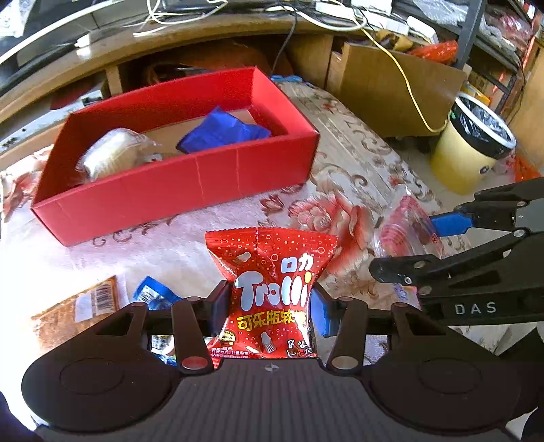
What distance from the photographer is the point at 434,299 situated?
0.100 m

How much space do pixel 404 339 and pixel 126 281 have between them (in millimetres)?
215

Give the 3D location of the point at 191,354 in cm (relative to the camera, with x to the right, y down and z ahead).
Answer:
(-2.3, 3.5, 6.3)

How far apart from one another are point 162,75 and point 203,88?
0.436ft

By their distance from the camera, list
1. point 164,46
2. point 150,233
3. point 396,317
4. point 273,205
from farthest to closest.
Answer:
point 164,46
point 273,205
point 150,233
point 396,317

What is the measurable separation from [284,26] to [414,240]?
15.24 inches

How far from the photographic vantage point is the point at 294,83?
389 mm

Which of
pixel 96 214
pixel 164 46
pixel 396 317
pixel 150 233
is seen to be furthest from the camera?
pixel 164 46

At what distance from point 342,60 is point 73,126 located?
458 millimetres

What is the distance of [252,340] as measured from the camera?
121mm

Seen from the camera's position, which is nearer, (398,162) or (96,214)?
(96,214)

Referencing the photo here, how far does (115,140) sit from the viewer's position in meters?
0.214

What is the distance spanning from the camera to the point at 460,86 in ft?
1.584

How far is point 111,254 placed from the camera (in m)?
0.209

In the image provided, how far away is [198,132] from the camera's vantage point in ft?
0.922

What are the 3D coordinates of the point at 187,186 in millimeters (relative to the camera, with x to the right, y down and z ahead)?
(-74, -38, 213)

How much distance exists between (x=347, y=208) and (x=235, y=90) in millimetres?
231

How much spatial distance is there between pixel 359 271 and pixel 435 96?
1.892ft

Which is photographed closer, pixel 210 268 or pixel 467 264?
pixel 467 264

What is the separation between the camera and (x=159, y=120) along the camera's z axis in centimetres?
31.4

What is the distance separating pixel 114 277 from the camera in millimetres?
194

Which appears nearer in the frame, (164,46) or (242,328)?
(242,328)

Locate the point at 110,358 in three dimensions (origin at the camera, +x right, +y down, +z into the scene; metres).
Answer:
(-0.046, 0.037, 0.055)
